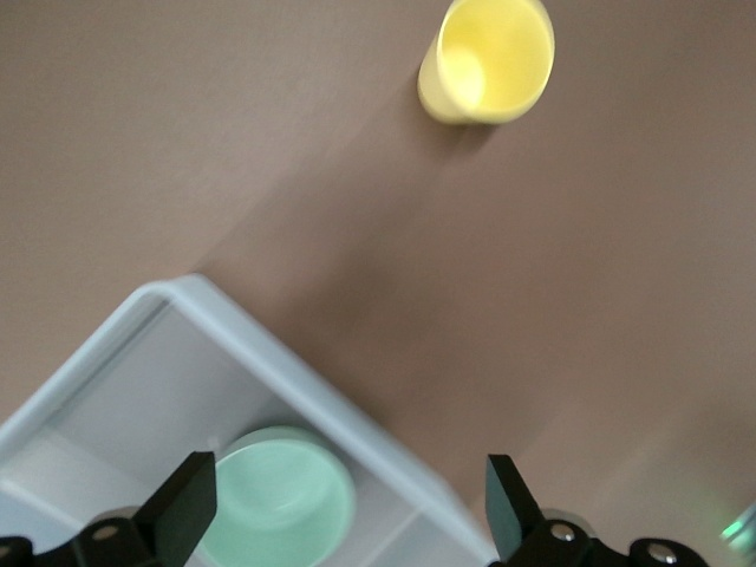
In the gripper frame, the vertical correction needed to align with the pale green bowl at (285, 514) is 16 cm down.
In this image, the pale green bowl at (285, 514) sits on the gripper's left.
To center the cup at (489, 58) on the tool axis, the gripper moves 9 cm right and 22 cm up.
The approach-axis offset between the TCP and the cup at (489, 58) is 20 cm.
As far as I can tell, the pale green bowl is 40 cm from the camera.
